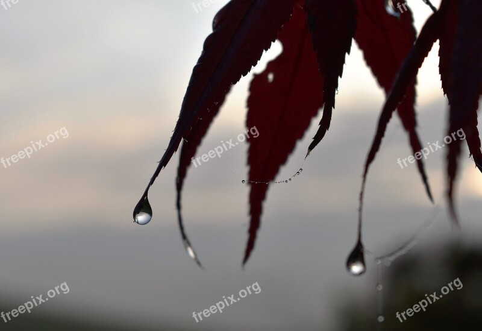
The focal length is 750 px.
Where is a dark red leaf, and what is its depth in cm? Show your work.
Location: (400, 90)
Edge pixels: (358, 230), (440, 11)
Size in the image = √((440 - 358)² + (230 - 11)²) = 234 px
True size ≈ 5.0 cm
Depth = focal length × true size / size in the image = 750 × 5.0 / 234 = 16.0 cm
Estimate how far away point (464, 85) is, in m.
0.14
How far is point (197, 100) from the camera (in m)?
0.17
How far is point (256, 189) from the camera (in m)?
0.22
